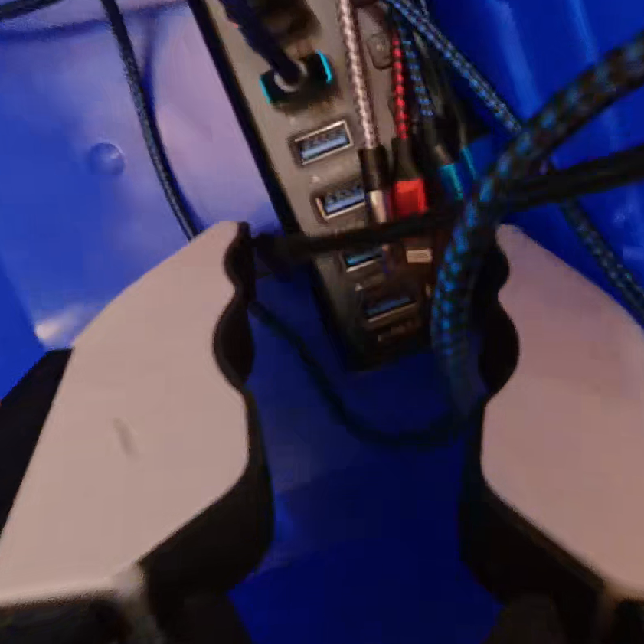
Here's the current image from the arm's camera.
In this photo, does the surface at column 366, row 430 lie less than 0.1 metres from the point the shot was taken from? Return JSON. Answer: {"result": false}
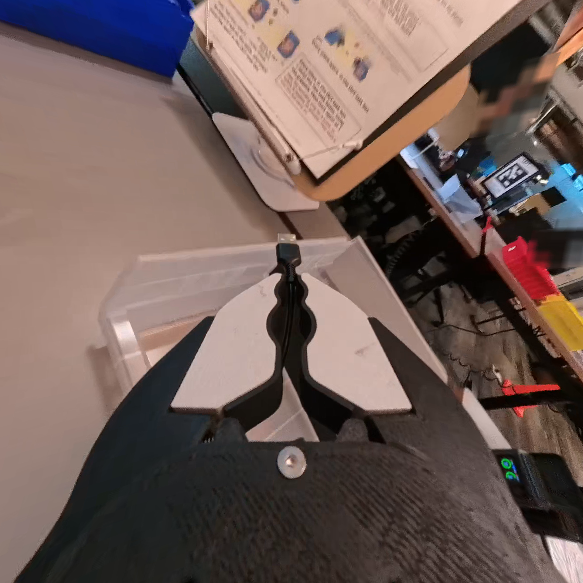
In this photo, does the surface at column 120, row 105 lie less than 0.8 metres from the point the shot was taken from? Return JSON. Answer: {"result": true}
